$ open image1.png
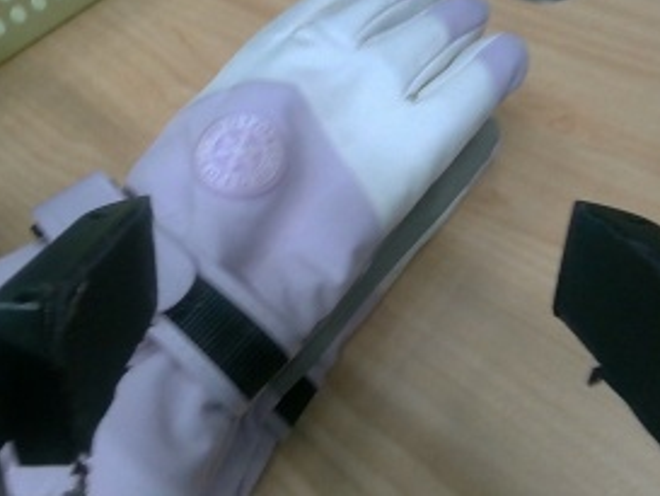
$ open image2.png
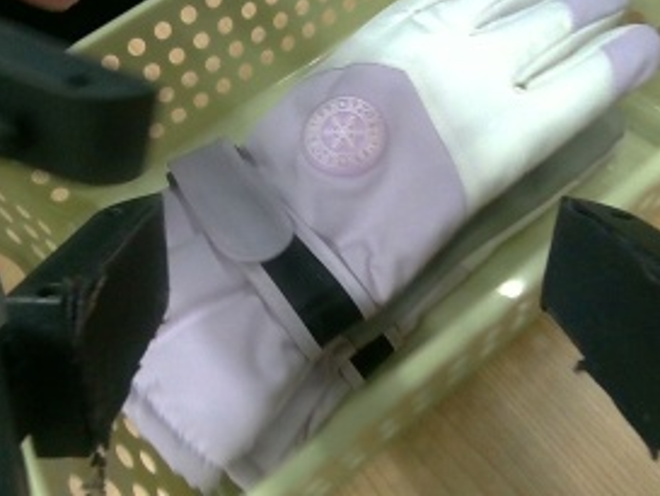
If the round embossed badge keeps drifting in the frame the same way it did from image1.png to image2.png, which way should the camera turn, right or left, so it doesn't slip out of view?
right
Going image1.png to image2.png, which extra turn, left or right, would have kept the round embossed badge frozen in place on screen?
right
